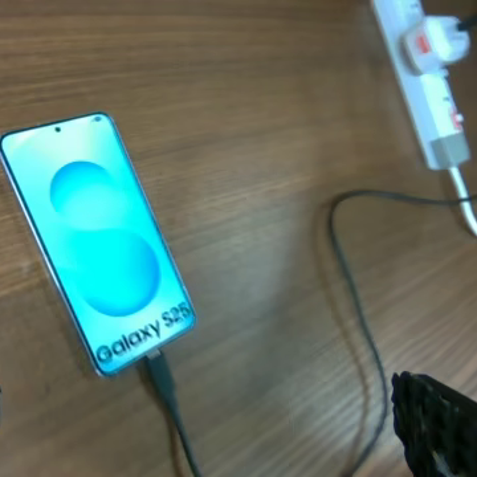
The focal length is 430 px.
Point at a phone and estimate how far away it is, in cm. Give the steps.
Pixel: (64, 157)
Opposite edges: (49, 123), (148, 351)
Size in pixels = √((148 − 49)² + (351 − 123)²) = 249 px
Real size ≈ 14.3 cm
Depth = focal length × real size / size in pixels = 430 × 14.3 / 249 = 24.7 cm
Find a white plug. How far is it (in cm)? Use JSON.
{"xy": [435, 41], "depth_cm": 41.6}
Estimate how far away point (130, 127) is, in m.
0.282
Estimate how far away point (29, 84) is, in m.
0.252
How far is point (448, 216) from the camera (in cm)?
46.9
